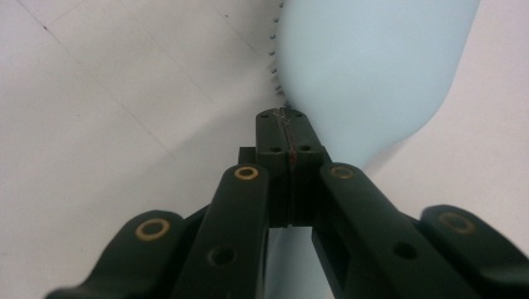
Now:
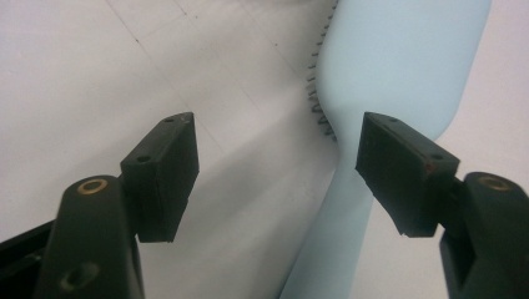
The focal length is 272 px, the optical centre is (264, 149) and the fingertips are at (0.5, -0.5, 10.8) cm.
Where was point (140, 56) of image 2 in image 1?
[53, 48]
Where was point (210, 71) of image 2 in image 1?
[146, 59]
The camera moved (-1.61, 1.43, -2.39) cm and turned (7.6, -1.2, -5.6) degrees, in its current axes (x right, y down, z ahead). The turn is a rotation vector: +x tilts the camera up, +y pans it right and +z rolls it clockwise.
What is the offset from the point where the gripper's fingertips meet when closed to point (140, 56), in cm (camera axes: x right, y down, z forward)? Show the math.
Same point in image 1: (53, 48)
Lens distortion: small
Without the rotation = (53, 48) rotated by (-7.6, 1.2, 5.6) degrees = (79, 70)
Parallax in x = 79 - 140 = -61 px
Pixels from centre = 79 - 264 = -185 px
Depth = (focal length · move right - pixels from centre · move ahead) / parallax = (272 · (-1.61) - (-185) · (-2.39)) / (-61) = (-437.92 - 442.15) / (-61) = -880.07 / (-61) = 14.4 cm
Right of the camera ≈ -6.7 cm
Down from the camera ≈ -5.0 cm
From the fingertips = (right, down, depth) - fingertips = (-6.7, -5.0, 14.4) - (0.5, -0.5, 10.8) = (-7.2, -4.5, 3.6) cm
Would closing now pinch that exact spot? no
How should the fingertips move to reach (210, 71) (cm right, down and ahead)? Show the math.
Same point in image 1: (146, 59)
Lens distortion: small
Without the rotation = (146, 59) rotated by (-7.6, 1.2, 5.6) degrees = (164, 88)
Parallax in x = 164 - 210 = -46 px
Pixels from centre = 164 - 264 = -100 px
Depth = (focal length · move right - pixels from centre · move ahead) / parallax = (272 · (-1.61) - (-100) · (-2.39)) / (-46) = (-437.92 - 239) / (-46) = -676.92 / (-46) = 14.7 cm
Right of the camera = (x - centre x) · depth / focal length = (210 - 264) · 14.7 / 272 = -2.9 cm
Down from the camera = (y - centre y) · depth / focal length = (71 - 149) · 14.7 / 272 = -4.2 cm
From the fingertips = (right, down, depth) - fingertips = (-2.9, -4.2, 14.7) - (0.5, -0.5, 10.8) = (-3.4, -3.7, 3.9) cm
Would closing now pinch that exact spot? no
